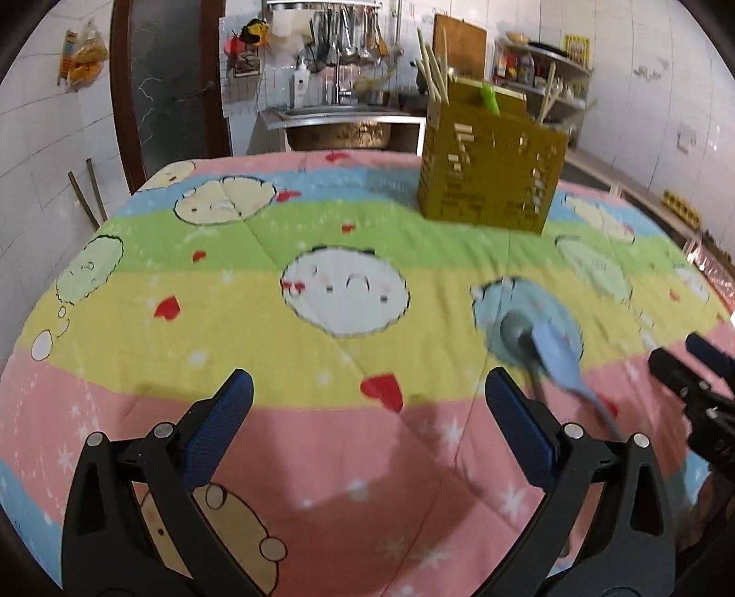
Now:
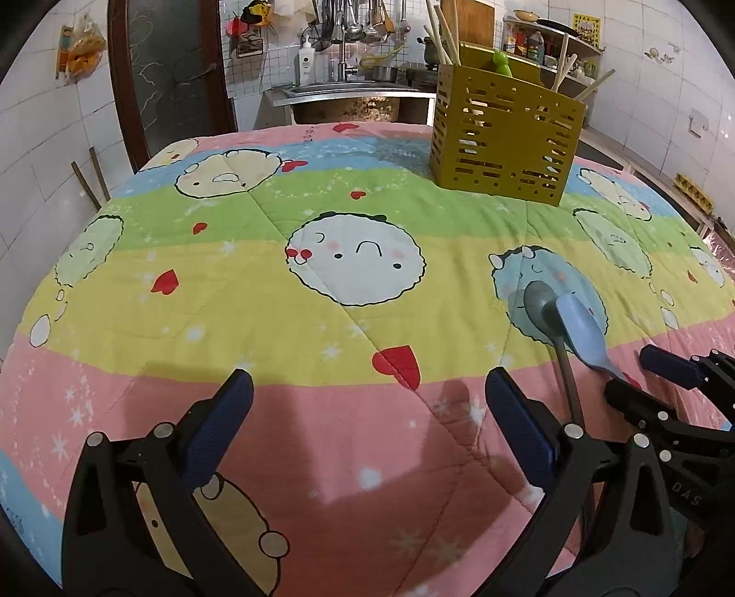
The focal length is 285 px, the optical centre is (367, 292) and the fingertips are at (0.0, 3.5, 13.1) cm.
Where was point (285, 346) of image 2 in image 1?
[281, 372]
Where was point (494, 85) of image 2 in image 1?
[480, 121]
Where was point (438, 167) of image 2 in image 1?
[424, 200]
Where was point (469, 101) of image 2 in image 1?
[456, 137]
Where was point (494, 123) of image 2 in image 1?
[479, 158]
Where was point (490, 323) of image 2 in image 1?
[469, 351]
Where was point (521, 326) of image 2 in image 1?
[498, 354]
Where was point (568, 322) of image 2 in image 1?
[543, 349]
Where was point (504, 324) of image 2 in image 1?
[482, 352]
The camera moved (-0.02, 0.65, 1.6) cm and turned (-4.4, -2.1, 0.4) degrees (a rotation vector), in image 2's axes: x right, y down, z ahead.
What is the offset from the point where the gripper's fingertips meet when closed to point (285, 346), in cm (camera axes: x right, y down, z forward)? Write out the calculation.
Match in image 1: (281, 372)
Lens distortion: small
With the camera's turn undone = (281, 372) rotated by (4.4, 2.1, -0.4) degrees = (294, 349)
Shift in x = 294 − 285 = 9 px, too small to triangulate
Depth by eye ≈ 14.1 cm
Right of the camera ≈ -4.3 cm
Down from the camera ≈ 2.8 cm
From the fingertips = (right, down, depth) − fingertips = (-4.3, 2.8, 14.1) − (0.0, 3.5, 13.1) = (-4.3, -0.7, 1.0) cm
Would the fingertips close on that exact spot? maybe
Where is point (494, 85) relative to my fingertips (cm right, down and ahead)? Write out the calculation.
Match in image 1: (480, 121)
Lens distortion: too large to triangulate
Depth by eye ≈ 18.6 cm
Right of the camera ≈ 11.4 cm
Down from the camera ≈ -18.7 cm
From the fingertips = (right, down, depth) − fingertips = (11.4, -18.7, 18.6) − (0.0, 3.5, 13.1) = (11.4, -22.2, 5.5) cm
Would the fingertips close on that exact spot? no
